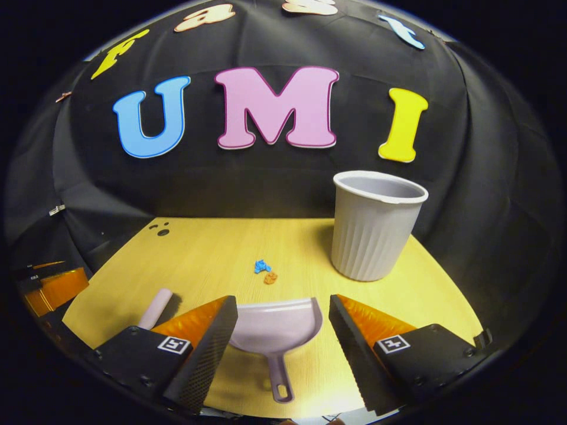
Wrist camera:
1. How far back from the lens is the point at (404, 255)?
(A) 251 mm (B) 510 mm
B
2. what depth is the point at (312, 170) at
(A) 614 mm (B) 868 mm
A
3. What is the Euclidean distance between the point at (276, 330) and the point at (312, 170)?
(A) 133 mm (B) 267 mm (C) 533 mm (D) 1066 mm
C
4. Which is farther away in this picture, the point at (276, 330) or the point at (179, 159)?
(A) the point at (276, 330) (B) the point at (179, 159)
B
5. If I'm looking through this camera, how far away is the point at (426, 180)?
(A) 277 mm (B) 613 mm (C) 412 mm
B
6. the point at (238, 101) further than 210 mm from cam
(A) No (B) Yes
B
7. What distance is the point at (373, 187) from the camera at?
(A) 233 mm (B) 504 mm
B
